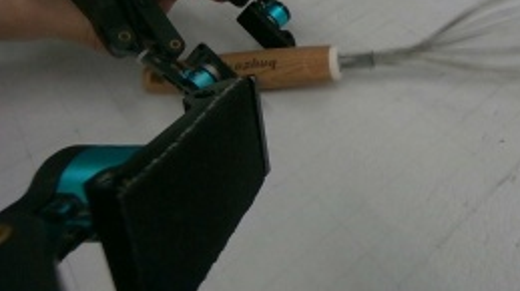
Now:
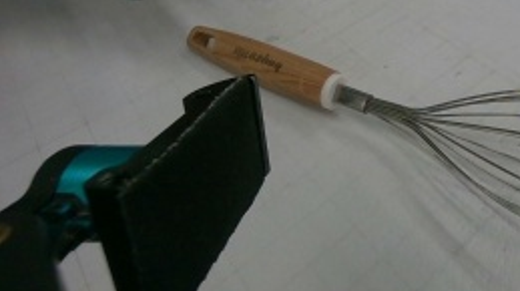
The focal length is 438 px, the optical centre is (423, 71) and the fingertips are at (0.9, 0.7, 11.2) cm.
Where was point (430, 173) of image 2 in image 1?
[414, 171]
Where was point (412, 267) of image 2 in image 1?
[396, 261]
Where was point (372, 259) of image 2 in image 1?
[357, 254]
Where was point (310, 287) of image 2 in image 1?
[296, 283]
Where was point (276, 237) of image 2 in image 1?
[264, 235]
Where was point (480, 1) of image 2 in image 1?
[464, 3]
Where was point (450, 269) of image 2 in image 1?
[433, 262]
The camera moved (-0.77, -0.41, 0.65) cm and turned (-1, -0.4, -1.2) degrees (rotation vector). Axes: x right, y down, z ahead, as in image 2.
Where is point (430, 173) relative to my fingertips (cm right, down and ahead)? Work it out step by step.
In image 1: (414, 171)
Lens distortion: small
Corrected for the turn = (414, 171) rotated by (1, 0.4, 1.2) degrees = (415, 163)
Disparity in x = 415 - 430 = -15 px
Pixels from centre = 415 - 423 = -8 px
Depth = (focal length * move right - pixels from centre * move ahead) / disparity = (438 * (-0.77) - (-8) * 0.65) / (-15) = (-337.26 - (-5.2)) / (-15) = -332.06 / (-15) = 22.1 cm
Right of the camera = (x - centre x) * depth / focal length = (430 - 423) * 22.1 / 438 = 0.4 cm
Down from the camera = (y - centre y) * depth / focal length = (173 - 71) * 22.1 / 438 = 5.1 cm
From the fingertips = (right, down, depth) - fingertips = (0.4, 5.1, 22.1) - (0.9, 0.7, 11.2) = (-0.5, 4.4, 10.9) cm
If I closed now, would that point be between the fingertips? no
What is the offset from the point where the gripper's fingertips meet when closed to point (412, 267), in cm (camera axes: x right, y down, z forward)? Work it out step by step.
In image 1: (396, 261)
Lens distortion: small
Corrected for the turn = (396, 261) rotated by (1, 0.4, 1.2) degrees = (395, 251)
Disparity in x = 395 - 412 = -17 px
Pixels from centre = 395 - 423 = -28 px
Depth = (focal length * move right - pixels from centre * move ahead) / disparity = (438 * (-0.77) - (-28) * 0.65) / (-17) = (-337.26 - (-18.2)) / (-17) = -319.06 / (-17) = 18.8 cm
Right of the camera = (x - centre x) * depth / focal length = (412 - 423) * 18.8 / 438 = -0.5 cm
Down from the camera = (y - centre y) * depth / focal length = (267 - 71) * 18.8 / 438 = 8.4 cm
From the fingertips = (right, down, depth) - fingertips = (-0.5, 8.4, 18.8) - (0.9, 0.7, 11.2) = (-1.4, 7.7, 7.6) cm
If I closed now, would that point be between the fingertips? no
